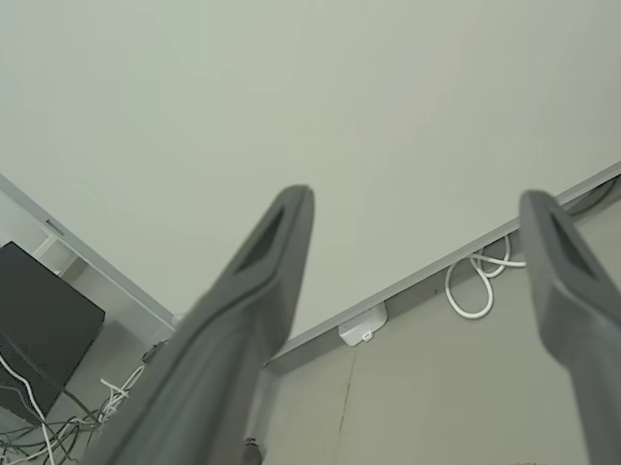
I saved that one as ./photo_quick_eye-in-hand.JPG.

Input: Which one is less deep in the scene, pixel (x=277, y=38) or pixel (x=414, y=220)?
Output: Pixel (x=277, y=38)
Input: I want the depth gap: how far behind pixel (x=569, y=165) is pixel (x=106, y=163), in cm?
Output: 13.8 cm
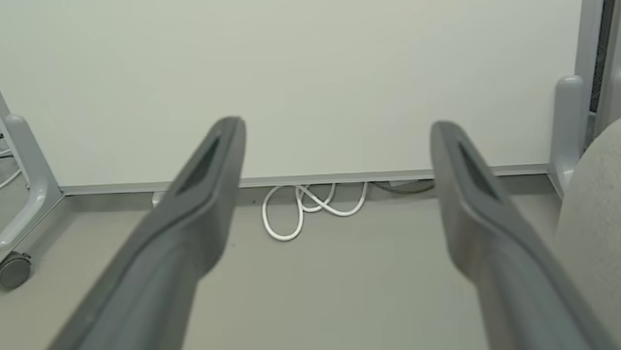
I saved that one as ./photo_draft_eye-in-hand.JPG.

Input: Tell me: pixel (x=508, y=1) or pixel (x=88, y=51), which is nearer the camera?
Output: Pixel (x=508, y=1)
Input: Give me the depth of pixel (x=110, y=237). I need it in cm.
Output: 92.9 cm
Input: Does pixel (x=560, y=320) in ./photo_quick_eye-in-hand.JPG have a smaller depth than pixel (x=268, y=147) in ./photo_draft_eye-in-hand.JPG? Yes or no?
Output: Yes
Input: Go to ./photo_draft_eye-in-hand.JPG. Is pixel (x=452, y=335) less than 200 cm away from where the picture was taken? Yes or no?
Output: Yes
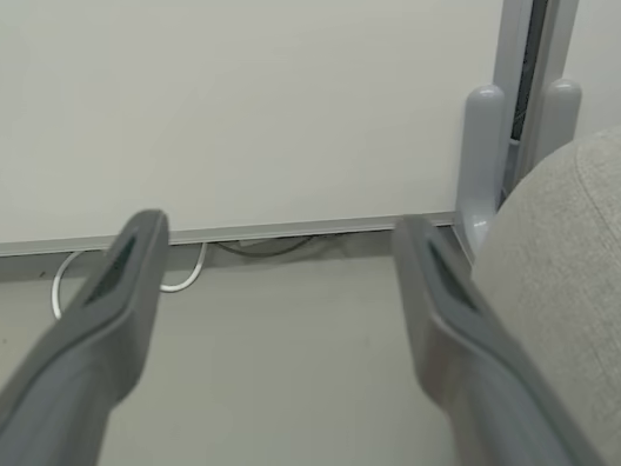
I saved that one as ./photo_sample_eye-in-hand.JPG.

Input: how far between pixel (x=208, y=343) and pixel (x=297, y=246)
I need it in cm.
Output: 19.2 cm
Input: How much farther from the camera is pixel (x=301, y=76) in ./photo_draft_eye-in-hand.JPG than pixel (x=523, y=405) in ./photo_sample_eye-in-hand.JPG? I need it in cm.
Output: 66.7 cm
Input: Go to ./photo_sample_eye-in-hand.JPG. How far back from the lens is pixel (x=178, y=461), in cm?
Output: 54.6 cm
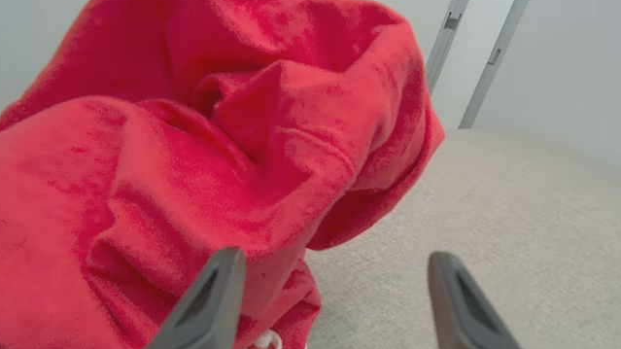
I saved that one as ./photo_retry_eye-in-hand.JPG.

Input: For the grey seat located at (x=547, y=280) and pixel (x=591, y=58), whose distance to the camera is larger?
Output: Pixel (x=591, y=58)
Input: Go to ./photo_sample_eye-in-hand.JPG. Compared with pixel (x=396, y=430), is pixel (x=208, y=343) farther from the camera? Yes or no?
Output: Yes
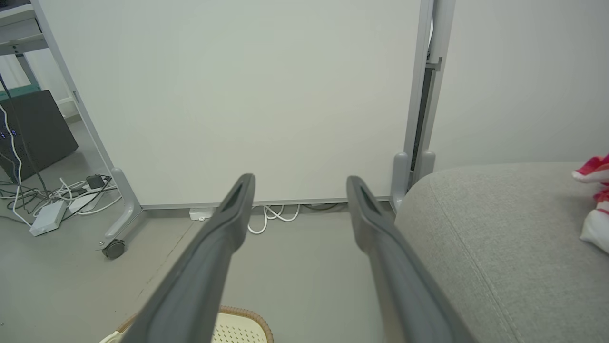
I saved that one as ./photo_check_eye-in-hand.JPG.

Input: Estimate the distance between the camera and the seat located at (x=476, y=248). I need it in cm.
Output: 26.5 cm
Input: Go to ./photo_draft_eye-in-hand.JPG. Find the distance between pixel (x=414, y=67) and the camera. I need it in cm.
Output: 69.7 cm
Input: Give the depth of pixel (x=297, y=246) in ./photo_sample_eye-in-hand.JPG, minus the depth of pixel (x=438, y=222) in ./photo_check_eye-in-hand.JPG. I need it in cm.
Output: 45.5 cm
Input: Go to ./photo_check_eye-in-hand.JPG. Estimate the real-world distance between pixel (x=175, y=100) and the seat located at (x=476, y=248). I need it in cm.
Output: 74.9 cm
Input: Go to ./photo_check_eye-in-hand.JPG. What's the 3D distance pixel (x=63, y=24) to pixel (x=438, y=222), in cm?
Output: 98.1 cm
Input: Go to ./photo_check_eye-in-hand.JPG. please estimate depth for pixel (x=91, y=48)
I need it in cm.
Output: 60.0 cm
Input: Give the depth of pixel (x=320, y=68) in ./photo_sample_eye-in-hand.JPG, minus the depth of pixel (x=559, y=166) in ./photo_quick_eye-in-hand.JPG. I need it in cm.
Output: -13.7 cm
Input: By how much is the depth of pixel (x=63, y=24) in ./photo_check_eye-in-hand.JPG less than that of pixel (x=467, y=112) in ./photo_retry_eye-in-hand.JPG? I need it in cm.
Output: 53.0 cm
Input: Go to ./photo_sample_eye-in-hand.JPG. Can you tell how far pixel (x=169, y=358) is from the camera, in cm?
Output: 64.3 cm
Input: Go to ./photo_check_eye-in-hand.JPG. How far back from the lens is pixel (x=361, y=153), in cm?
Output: 70.7 cm
